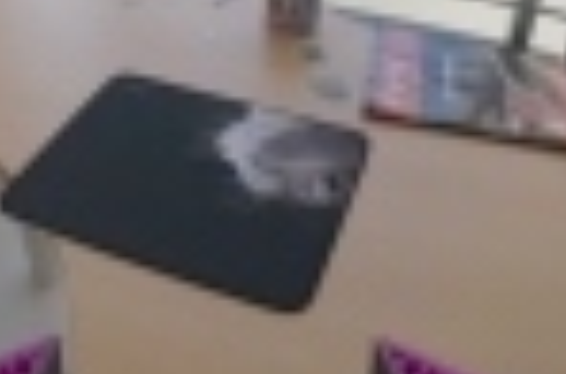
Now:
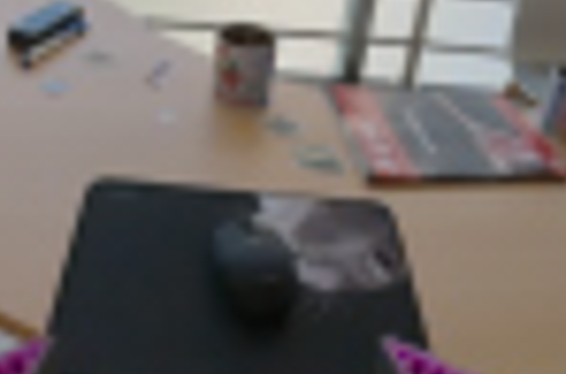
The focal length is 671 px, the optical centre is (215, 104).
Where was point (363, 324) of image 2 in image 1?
[285, 233]
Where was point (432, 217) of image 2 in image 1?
[415, 159]
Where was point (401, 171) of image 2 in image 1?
[403, 110]
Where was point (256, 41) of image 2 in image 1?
out of view
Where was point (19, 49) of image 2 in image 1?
out of view
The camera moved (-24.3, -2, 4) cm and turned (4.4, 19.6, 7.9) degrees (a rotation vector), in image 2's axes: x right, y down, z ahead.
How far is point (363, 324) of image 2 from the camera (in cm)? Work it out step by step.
Match in image 1: (285, 233)
Lens distortion: too large to triangulate
Depth ≈ 51.1 cm
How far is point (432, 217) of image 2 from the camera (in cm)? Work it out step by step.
Match in image 1: (415, 159)
Lens distortion: too large to triangulate
Depth ≈ 64.5 cm
